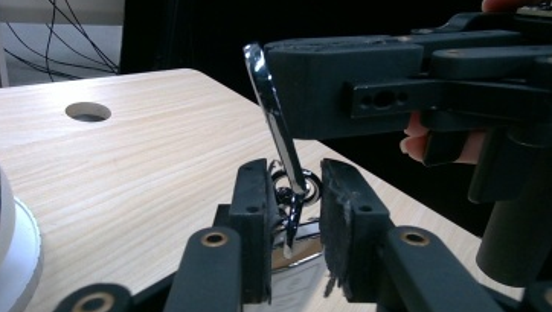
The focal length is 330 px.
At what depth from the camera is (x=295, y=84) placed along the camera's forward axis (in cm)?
8.7

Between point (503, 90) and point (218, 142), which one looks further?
point (218, 142)

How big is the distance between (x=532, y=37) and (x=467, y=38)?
28 millimetres

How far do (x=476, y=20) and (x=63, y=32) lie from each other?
6.414 ft

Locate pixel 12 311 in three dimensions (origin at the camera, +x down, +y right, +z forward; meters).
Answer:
(0.091, -0.154, 0.187)

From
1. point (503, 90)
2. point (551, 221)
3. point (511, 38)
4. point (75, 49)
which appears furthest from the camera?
point (75, 49)

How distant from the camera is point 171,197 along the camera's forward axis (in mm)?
320

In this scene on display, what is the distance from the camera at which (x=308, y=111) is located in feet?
0.287

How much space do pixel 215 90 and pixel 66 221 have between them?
1.152 ft

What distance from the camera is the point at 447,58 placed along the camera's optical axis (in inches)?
3.42

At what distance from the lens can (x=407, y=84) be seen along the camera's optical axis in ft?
0.282

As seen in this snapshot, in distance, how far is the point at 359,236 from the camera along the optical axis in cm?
7.3

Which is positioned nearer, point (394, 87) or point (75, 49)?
point (394, 87)

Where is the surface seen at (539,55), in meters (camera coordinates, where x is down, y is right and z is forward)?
(-0.026, 0.068, 0.087)

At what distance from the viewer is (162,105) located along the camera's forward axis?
0.465 m

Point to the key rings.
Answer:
(298,209)

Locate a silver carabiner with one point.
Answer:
(272, 104)

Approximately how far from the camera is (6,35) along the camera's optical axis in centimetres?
146.1

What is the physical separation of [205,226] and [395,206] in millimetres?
254
